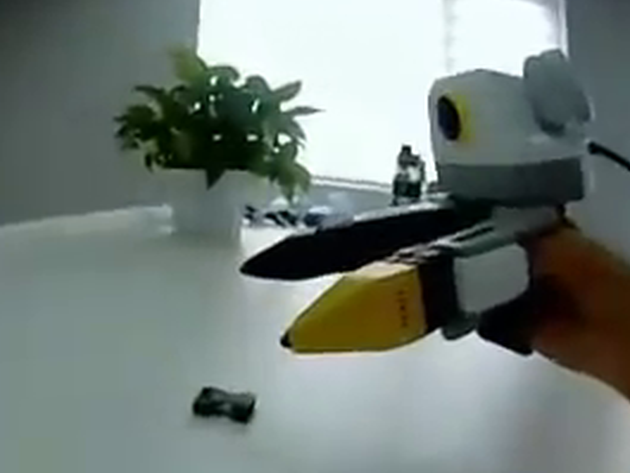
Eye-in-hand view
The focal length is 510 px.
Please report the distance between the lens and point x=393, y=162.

2340 mm, roughly.

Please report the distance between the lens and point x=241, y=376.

275 mm, roughly.

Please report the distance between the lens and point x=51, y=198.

2586 mm, roughly.

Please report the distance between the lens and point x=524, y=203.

227 mm, roughly.

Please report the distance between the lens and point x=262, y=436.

210 mm, roughly.

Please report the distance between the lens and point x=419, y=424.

246 mm, roughly.

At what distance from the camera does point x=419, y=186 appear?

Point x=419, y=186 sits about 1217 mm away.

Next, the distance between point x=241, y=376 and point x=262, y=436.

The distance is about 69 mm.

